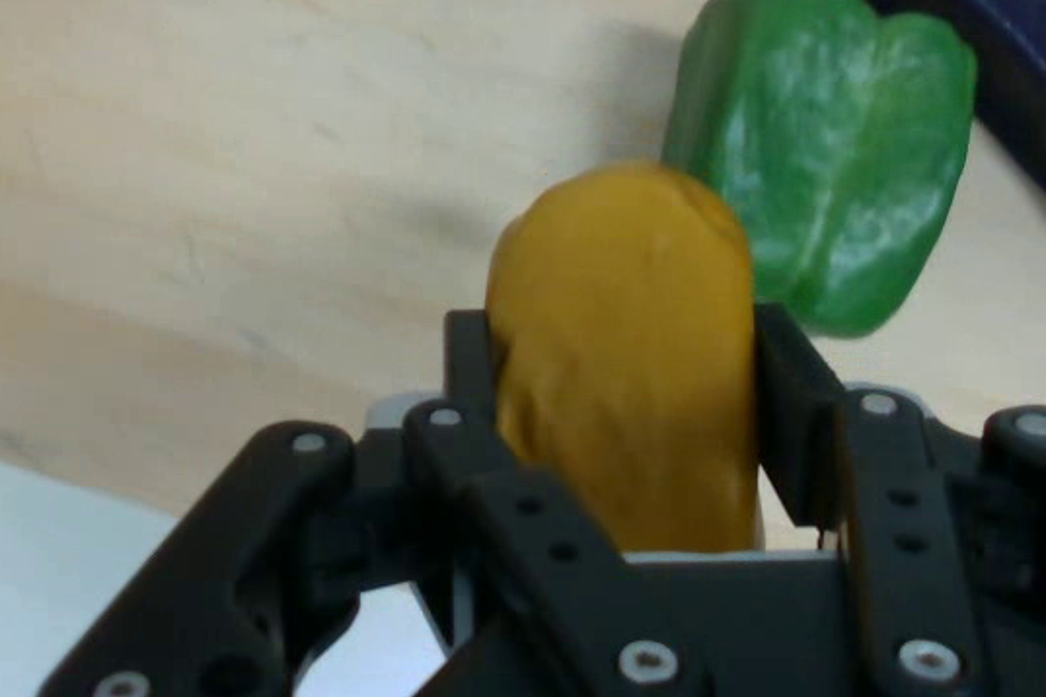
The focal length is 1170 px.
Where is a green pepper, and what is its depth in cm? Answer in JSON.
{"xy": [822, 150], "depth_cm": 26.5}
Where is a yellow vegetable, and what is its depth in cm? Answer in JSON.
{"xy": [628, 343], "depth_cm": 17.6}
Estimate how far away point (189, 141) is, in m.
0.323
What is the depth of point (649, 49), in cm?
32.7
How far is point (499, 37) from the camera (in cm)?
32.8
